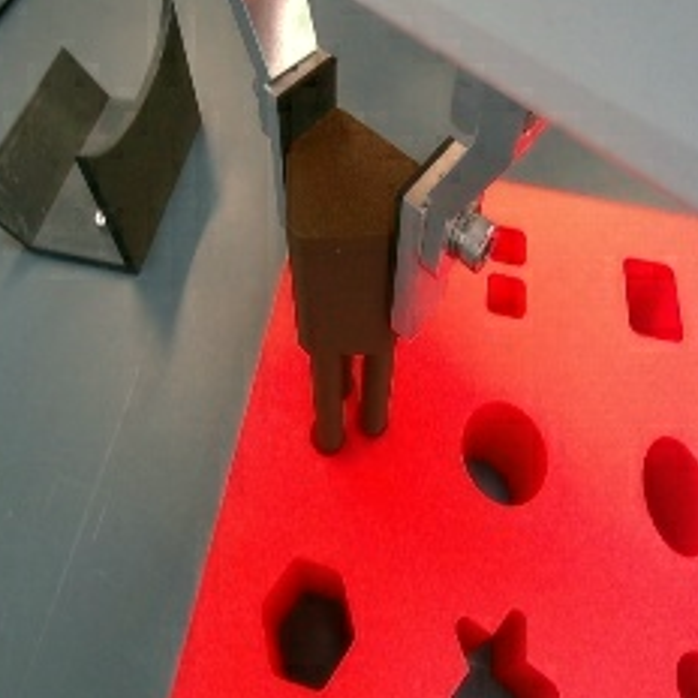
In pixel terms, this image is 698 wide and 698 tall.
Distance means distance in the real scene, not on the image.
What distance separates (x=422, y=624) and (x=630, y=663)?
72mm

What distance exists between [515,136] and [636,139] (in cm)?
3.4

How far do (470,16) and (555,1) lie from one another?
12 mm

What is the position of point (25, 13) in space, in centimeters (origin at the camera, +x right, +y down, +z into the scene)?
(-30.4, -23.6, 42.6)

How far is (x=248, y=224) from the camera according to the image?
1.037 feet

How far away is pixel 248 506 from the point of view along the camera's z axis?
0.189 m

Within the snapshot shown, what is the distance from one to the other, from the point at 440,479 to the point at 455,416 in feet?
0.076

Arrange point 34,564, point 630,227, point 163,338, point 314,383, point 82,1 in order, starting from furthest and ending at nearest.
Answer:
point 82,1
point 163,338
point 630,227
point 34,564
point 314,383

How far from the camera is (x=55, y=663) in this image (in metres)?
0.210

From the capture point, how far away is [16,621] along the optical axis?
0.217 m

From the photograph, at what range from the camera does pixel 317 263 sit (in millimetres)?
127

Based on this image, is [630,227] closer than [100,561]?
No

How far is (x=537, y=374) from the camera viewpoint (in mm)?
213

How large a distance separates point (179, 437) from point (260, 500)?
87 millimetres

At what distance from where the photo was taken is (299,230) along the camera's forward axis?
0.399 feet

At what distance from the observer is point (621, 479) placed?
0.635 ft

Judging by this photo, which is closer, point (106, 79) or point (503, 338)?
point (503, 338)

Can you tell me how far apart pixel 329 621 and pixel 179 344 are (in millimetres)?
148

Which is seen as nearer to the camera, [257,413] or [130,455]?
[257,413]

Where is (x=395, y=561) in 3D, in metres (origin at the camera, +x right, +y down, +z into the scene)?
(0.018, 0.061, 0.181)

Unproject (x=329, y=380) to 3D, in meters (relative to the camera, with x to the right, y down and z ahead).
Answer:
(-0.007, 0.009, 0.168)

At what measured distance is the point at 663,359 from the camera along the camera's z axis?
216 mm

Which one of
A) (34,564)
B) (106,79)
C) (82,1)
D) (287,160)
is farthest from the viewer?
(82,1)
